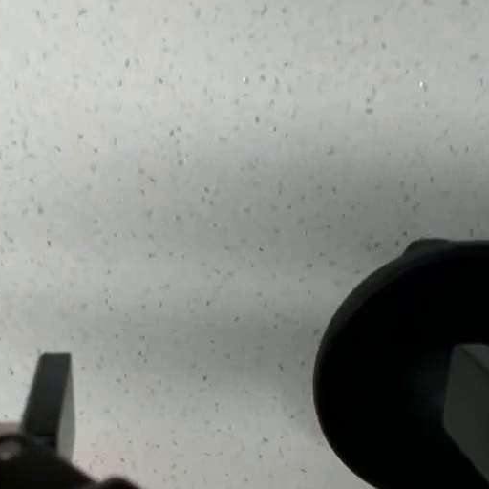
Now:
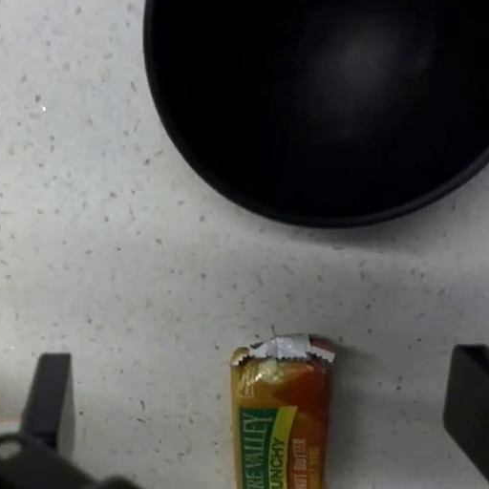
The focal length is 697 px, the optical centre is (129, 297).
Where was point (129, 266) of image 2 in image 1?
out of view
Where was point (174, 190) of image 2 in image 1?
[314, 436]
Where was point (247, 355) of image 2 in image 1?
out of view
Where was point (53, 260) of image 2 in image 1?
[218, 487]
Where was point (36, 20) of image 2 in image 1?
[204, 327]
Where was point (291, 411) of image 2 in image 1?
out of view
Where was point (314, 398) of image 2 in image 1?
out of view
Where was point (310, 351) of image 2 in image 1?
out of view
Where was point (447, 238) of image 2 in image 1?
out of view
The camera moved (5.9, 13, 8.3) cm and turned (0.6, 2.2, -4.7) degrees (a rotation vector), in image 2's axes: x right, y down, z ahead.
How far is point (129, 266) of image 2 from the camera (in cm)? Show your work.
Match in image 1: out of view, so can't triangulate
Depth by eye: about 30.5 cm
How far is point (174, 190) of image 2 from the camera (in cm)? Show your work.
Match in image 1: (314, 436)
Lens distortion: small
With the camera's turn undone = (314, 436) rotated by (-0.6, -2.2, 4.7) degrees = (274, 456)
Shift in y = 456 - 190 = 266 px
Pixels from centre = 456 - 297 = 159 px
Depth = (focal length * move down - pixels from centre * move ahead) / shift = (697 * 13 - 159 * 8.3) / 266 = (9061 - 1319.7) / 266 = 7741.3 / 266 = 29.1 cm
